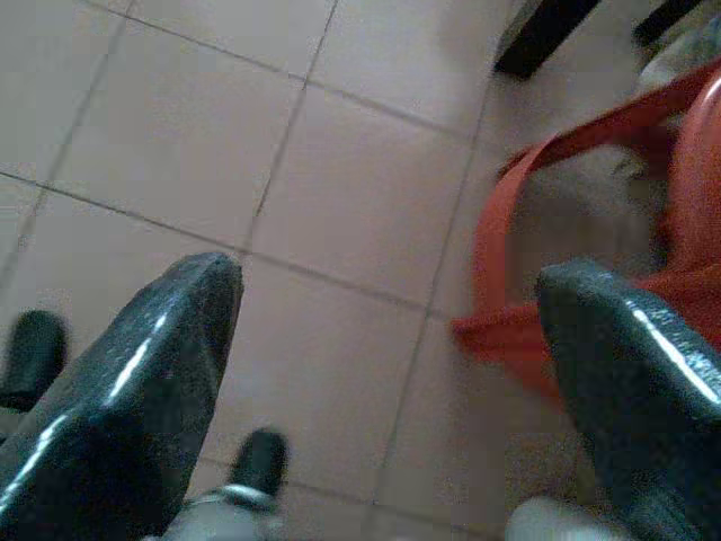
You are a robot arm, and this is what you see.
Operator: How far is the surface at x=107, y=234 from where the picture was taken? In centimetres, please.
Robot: 66.4 cm
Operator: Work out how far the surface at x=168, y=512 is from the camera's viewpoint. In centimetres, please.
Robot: 6.9 cm
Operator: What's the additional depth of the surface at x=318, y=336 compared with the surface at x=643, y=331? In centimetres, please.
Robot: 62.4 cm
